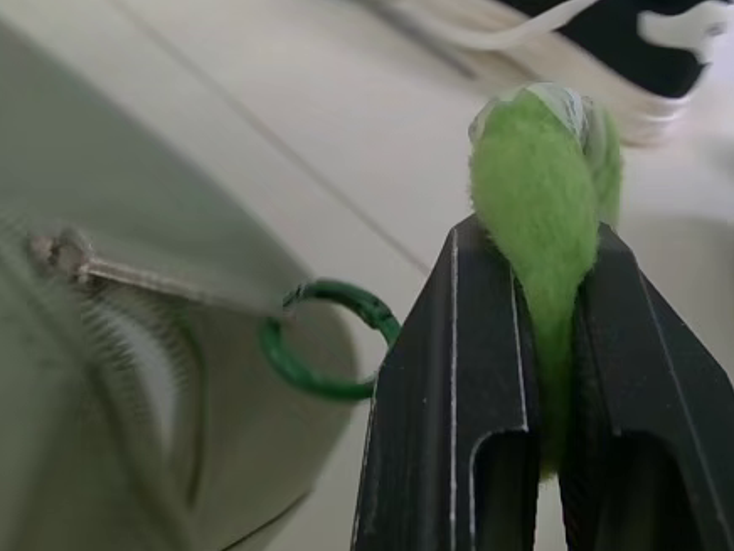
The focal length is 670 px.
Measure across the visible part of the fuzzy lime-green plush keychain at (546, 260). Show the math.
True span ≈ 5.0 cm
Endpoints: (546, 85), (546, 476)
Span in the image = 476 - 85 = 391 px
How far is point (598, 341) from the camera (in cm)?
6.3
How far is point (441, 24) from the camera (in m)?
0.437
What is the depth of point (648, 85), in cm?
42.6
